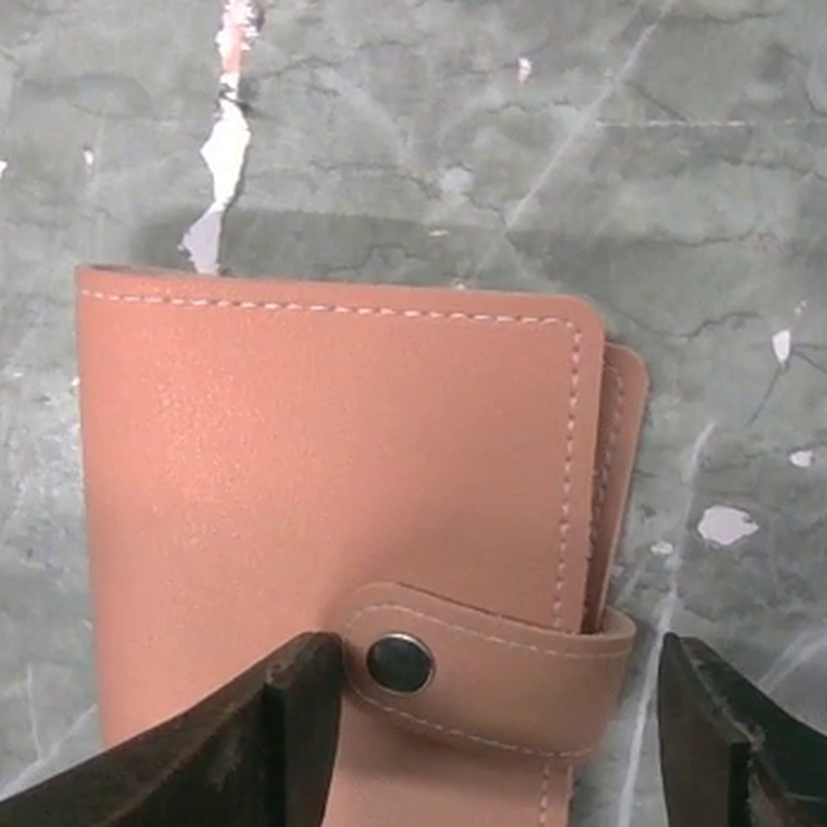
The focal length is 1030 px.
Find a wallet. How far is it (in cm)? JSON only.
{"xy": [360, 440], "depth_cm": 14.1}
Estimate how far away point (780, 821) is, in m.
0.080
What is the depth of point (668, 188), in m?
0.143
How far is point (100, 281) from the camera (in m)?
0.136
